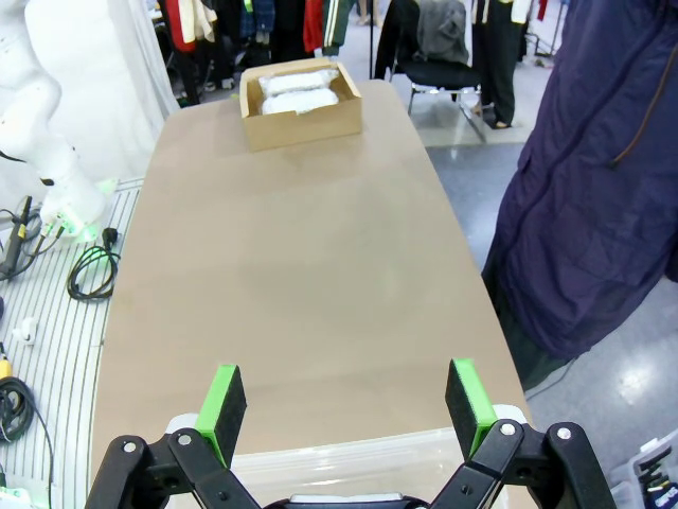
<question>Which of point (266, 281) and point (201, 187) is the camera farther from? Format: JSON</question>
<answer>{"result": "point (201, 187)"}</answer>
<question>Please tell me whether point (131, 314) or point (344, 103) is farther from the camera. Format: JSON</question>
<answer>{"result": "point (344, 103)"}</answer>
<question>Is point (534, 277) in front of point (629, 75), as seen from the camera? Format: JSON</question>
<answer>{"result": false}</answer>
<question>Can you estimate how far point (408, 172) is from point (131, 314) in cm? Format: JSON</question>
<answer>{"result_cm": 54.9}</answer>
